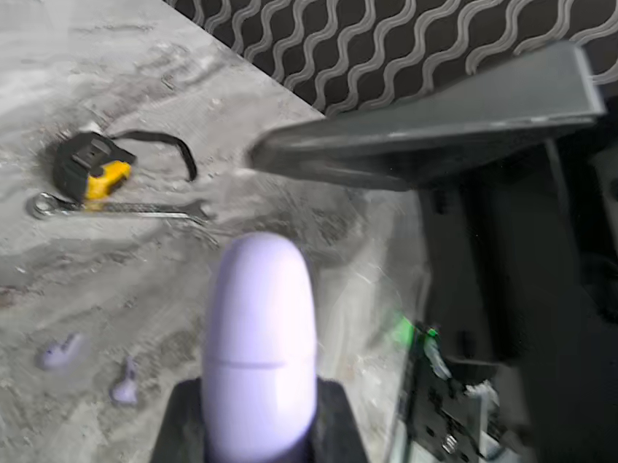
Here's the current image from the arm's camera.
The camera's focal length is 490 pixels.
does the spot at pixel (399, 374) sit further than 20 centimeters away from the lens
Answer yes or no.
Yes
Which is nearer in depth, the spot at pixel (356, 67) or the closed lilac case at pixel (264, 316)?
The closed lilac case at pixel (264, 316)
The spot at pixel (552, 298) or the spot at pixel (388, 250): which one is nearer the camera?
The spot at pixel (552, 298)
